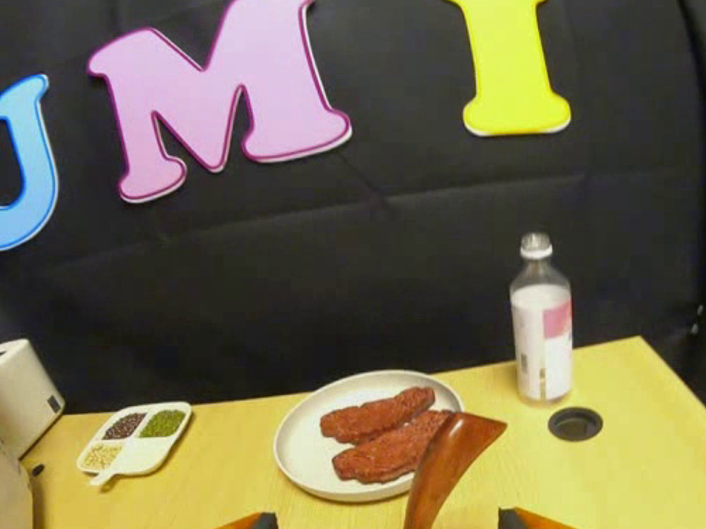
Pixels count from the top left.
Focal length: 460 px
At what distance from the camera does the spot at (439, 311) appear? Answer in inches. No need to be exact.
Approx. 26 inches
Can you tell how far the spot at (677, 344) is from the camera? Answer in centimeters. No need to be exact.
Approx. 67 centimeters
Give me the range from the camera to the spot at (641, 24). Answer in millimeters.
Approx. 512 millimeters
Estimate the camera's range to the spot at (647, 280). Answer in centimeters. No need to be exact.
Approx. 63 centimeters
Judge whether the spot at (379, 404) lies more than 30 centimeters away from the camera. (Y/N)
Y
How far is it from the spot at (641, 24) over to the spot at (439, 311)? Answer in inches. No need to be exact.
Approx. 25 inches
